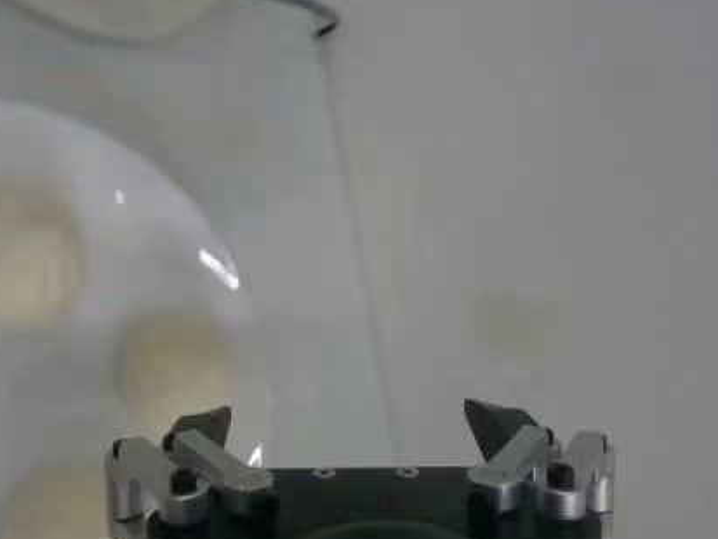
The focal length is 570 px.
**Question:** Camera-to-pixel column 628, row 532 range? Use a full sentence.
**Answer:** The estimated depth of pixel column 628, row 532 from the camera is 474 millimeters.

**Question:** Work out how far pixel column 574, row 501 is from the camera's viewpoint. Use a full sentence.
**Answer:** Pixel column 574, row 501 lies at roughly 148 millimeters from the camera.

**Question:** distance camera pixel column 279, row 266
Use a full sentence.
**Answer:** The estimated depth of pixel column 279, row 266 from the camera is 509 millimeters.

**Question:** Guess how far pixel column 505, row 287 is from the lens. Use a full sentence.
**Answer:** Pixel column 505, row 287 sits 534 millimeters from the camera.

